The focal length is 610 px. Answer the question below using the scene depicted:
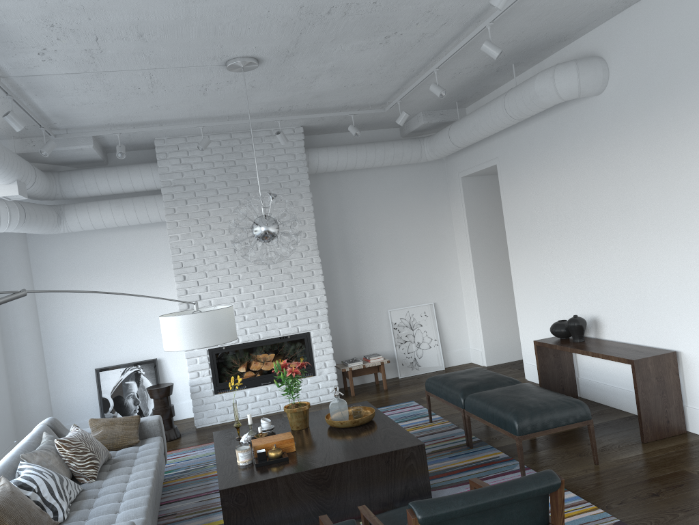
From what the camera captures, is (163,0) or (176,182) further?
(176,182)

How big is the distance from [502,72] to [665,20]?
71.4 inches

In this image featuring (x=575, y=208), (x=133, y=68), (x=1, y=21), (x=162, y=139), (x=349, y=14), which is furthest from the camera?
(x=162, y=139)

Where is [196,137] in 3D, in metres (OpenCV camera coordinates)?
(-1.70, -1.39, 6.73)

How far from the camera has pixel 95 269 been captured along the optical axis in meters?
7.01

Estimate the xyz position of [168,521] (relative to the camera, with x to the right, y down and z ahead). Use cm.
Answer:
(-125, 179, 419)

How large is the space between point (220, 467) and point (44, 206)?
12.5 ft

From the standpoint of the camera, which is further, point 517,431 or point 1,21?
point 517,431

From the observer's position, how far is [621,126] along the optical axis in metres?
4.82

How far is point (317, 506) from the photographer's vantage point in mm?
3709

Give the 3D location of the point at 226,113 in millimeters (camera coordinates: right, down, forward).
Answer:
(-1222, -1480, 6006)

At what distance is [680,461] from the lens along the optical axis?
404cm

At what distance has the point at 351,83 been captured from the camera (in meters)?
5.59

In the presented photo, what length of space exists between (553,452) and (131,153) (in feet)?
18.2

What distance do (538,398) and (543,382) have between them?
1.51 metres

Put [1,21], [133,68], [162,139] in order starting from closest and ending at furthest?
[1,21]
[133,68]
[162,139]

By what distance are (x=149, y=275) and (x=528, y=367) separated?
4476mm

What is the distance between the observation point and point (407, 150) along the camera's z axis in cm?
746

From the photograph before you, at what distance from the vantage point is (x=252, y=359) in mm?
6852

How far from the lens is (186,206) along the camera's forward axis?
6704 millimetres

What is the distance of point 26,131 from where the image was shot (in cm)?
567

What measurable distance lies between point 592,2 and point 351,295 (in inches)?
175

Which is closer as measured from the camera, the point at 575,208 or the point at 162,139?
the point at 575,208
